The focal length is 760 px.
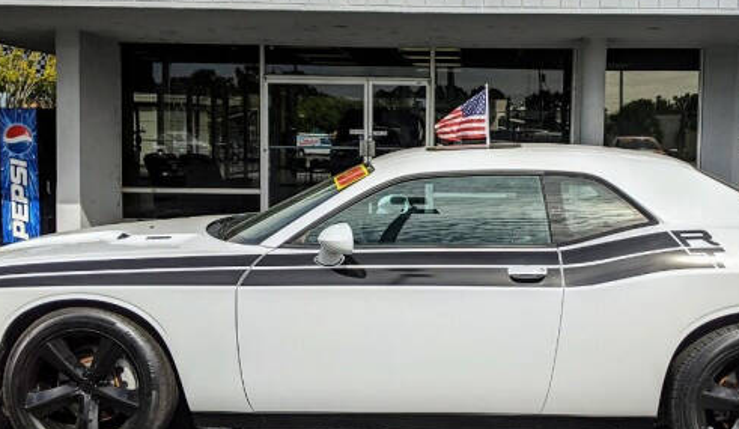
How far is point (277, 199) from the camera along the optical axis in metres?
12.0

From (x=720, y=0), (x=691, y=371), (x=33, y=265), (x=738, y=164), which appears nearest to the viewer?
(x=691, y=371)

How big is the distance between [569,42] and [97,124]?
22.3 feet

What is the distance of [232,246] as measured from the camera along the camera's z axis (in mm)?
3735

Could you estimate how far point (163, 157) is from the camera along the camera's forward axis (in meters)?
12.2

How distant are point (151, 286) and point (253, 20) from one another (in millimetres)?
6548

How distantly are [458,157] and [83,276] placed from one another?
6.02ft

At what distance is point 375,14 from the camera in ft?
28.8

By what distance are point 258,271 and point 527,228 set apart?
1254 millimetres

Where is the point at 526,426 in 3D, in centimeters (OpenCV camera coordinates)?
(71, 96, 344)

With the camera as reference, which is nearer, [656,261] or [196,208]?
[656,261]

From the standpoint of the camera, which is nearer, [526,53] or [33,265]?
[33,265]

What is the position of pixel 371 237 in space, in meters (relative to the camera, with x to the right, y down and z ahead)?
(0.01, 0.10, 3.59)

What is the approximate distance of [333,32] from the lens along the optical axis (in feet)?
33.6

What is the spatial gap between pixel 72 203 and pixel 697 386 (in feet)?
30.0

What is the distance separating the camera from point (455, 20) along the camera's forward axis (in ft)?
29.7

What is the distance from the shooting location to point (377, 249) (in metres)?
3.52

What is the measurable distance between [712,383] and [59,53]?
9636mm

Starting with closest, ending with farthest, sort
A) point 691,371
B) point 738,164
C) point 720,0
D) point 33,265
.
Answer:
point 691,371 → point 33,265 → point 720,0 → point 738,164

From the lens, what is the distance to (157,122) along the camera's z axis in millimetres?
12208

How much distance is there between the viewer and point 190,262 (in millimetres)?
3640

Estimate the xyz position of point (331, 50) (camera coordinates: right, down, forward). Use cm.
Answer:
(-56, -250, 1156)

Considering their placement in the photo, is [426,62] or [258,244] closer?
[258,244]
